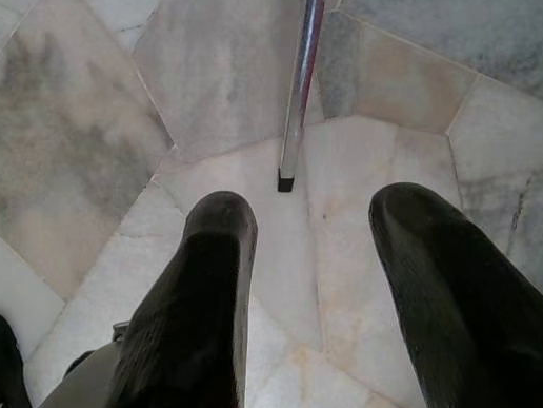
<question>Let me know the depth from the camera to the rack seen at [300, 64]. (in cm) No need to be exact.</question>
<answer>Estimated at 47 centimeters.</answer>
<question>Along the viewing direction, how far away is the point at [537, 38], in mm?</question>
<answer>The point at [537, 38] sits about 709 millimeters away.</answer>
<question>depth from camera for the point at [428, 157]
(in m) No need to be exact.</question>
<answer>I'd estimate 0.69 meters.</answer>
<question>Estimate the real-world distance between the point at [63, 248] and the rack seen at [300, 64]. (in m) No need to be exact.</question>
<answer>It comes to 0.45 meters.</answer>
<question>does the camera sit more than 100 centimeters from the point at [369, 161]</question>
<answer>no</answer>
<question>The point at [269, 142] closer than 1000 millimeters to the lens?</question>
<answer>yes</answer>
